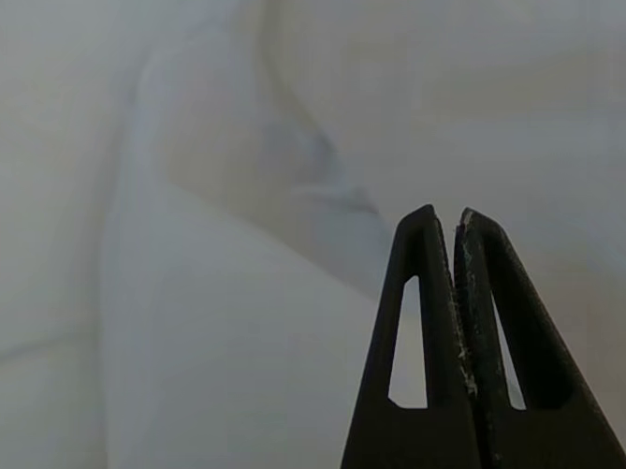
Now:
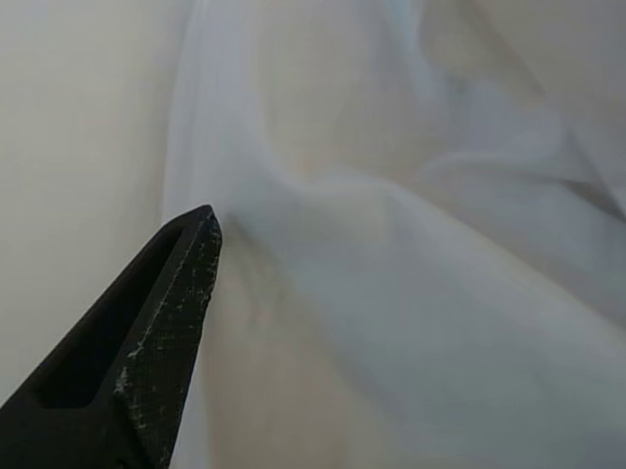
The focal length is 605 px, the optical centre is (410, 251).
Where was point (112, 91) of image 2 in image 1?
[77, 135]
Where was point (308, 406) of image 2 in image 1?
[184, 332]
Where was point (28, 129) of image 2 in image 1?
[17, 158]
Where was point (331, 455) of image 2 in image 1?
[196, 362]
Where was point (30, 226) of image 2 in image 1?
[13, 221]
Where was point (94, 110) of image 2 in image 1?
[63, 147]
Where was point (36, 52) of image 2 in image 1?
[26, 108]
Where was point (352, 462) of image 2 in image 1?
[208, 366]
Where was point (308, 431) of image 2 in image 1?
[183, 347]
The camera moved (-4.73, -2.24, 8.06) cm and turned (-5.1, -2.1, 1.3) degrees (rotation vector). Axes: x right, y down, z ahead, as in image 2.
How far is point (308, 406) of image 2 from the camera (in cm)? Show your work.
Same point in image 1: (184, 332)
Lens distortion: small
With the camera's turn undone = (184, 332) rotated by (5.1, 2.1, -1.3) degrees = (212, 282)
Shift in y = 282 - 406 = -124 px
Pixels from centre = 282 - 251 = 31 px
Depth = (focal length × move down - pixels from centre × move ahead) / shift = (605 × (-2.24) - 31 × 8.06) / (-124) = (-1355.2 - 249.86) / (-124) = -1605.06 / (-124) = 12.9 cm
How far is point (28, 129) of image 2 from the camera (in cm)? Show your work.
Same point in image 1: (17, 158)
Lens distortion: small
With the camera's turn undone = (17, 158) rotated by (5.1, 2.1, -1.3) degrees = (39, 113)
Shift in y = 113 - 129 = -16 px
Pixels from centre = 113 - 251 = -138 px
Depth = (focal length × move down - pixels from centre × move ahead) / shift = (605 × (-2.24) - (-138) × 8.06) / (-16) = (-1355.2 - (-1112.28)) / (-16) = -242.92 / (-16) = 15.2 cm
